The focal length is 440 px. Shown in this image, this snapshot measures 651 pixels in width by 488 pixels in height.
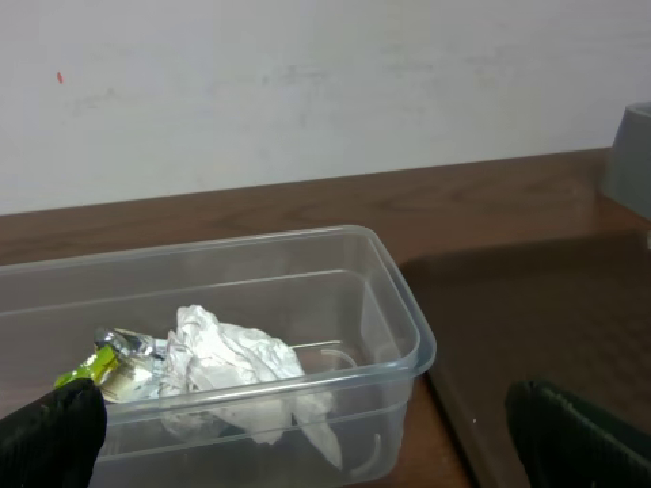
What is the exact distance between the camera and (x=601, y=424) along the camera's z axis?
0.072m

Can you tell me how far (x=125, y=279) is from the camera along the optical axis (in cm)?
28.8

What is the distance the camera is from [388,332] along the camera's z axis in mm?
251

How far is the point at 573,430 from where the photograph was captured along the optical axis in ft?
0.252

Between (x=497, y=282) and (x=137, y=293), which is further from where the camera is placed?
(x=497, y=282)

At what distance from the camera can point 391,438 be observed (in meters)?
0.232

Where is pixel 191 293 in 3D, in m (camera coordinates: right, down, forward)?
(-0.093, 0.034, 0.302)

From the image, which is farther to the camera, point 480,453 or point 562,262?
point 562,262

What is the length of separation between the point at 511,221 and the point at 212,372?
0.382 metres

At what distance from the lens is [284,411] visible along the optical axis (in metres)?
0.199

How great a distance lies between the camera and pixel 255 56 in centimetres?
53.1

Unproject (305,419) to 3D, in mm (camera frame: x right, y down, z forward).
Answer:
(-10, 82, 206)

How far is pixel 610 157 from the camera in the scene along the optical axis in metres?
0.528

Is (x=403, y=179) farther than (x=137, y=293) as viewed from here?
Yes

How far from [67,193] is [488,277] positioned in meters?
0.533

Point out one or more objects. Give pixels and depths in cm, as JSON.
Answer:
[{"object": "tub", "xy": [408, 312], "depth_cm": 22.0}]

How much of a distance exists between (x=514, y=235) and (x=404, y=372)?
0.333 m

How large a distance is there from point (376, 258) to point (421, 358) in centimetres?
8.3
